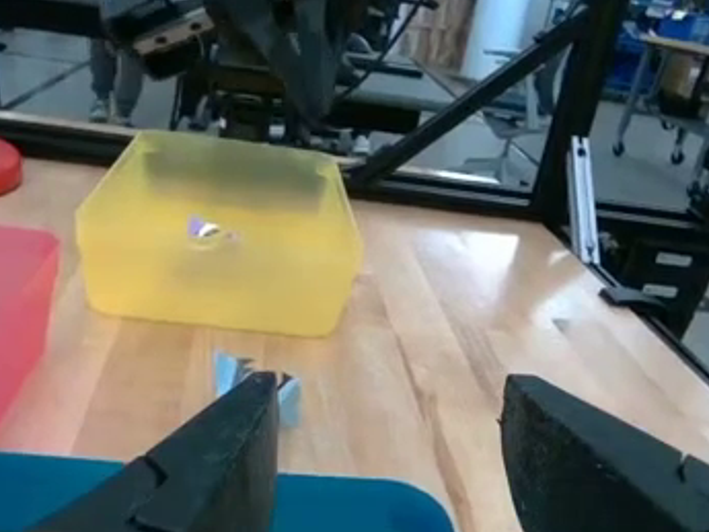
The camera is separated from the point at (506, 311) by 55.4 centimeters.
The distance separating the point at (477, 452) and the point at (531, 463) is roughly 29.6 centimeters.
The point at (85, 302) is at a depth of 44.6 centimeters.
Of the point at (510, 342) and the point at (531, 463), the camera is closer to the point at (531, 463).
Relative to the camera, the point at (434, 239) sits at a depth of 68.8 centimeters.
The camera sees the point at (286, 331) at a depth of 45.4 centimeters.
